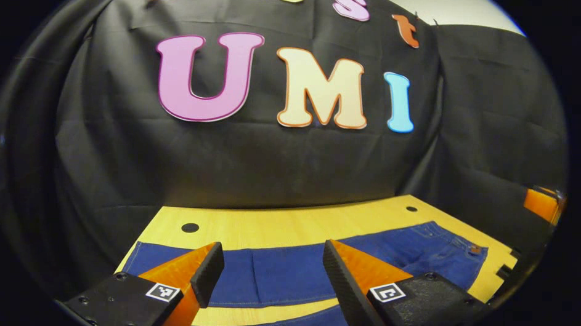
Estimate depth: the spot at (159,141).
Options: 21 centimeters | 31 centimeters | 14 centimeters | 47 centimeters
47 centimeters
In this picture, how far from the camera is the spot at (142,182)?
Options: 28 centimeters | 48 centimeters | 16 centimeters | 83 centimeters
48 centimeters
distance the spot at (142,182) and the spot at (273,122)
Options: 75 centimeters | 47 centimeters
47 centimeters
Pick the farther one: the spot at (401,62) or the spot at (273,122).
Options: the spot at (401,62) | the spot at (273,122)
the spot at (401,62)
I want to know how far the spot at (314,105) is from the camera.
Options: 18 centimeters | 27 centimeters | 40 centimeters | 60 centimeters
60 centimeters
